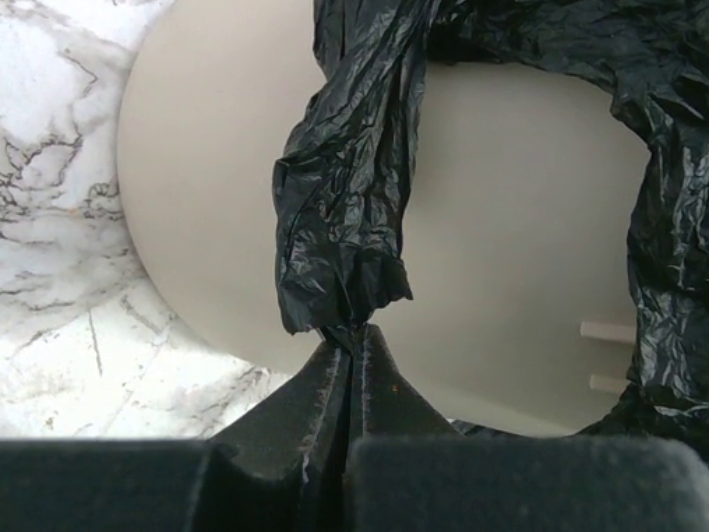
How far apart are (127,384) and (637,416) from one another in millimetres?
224

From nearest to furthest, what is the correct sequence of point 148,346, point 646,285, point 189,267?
1. point 646,285
2. point 189,267
3. point 148,346

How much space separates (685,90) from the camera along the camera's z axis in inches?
4.43

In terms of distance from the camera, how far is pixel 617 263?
0.443 ft

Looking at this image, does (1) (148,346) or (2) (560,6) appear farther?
(1) (148,346)

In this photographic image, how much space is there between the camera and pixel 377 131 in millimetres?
127

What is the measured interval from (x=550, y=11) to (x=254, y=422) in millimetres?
102

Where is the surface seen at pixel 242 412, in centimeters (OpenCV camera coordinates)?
(-6.1, 8.0, 33.5)

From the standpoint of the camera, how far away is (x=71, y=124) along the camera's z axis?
254 mm

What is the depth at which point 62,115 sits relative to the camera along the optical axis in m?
0.251

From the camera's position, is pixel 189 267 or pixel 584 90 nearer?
pixel 584 90

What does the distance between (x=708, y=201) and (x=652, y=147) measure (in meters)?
0.015

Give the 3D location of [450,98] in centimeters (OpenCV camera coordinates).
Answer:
(2.3, -4.1, 14.5)

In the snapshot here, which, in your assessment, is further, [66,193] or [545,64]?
[66,193]

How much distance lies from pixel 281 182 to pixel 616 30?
0.250ft

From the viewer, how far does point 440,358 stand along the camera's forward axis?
0.561ft

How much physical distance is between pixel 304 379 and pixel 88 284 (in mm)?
191

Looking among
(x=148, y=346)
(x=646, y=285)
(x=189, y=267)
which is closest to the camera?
(x=646, y=285)

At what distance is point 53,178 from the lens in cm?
25.0

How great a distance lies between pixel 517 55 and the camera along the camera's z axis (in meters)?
0.130

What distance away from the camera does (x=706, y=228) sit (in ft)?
0.371

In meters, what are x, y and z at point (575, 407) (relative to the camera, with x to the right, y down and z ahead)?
(0.059, 0.038, 0.158)

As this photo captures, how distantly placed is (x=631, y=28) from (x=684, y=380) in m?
0.072
